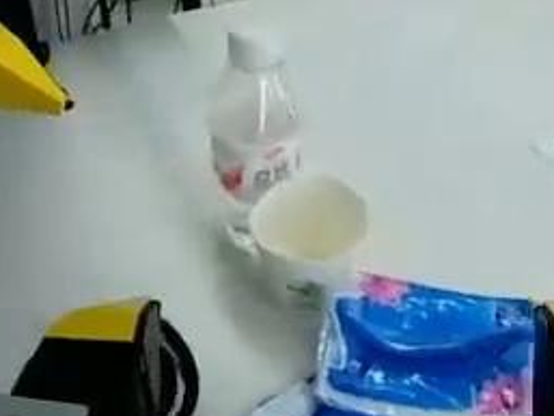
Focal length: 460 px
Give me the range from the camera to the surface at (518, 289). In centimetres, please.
32.8cm
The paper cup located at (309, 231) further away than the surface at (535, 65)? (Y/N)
N
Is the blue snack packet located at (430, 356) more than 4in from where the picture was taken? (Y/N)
Y
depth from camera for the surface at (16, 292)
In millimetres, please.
319mm
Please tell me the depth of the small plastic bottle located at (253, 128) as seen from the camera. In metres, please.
0.271m
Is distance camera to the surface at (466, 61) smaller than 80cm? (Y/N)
Y
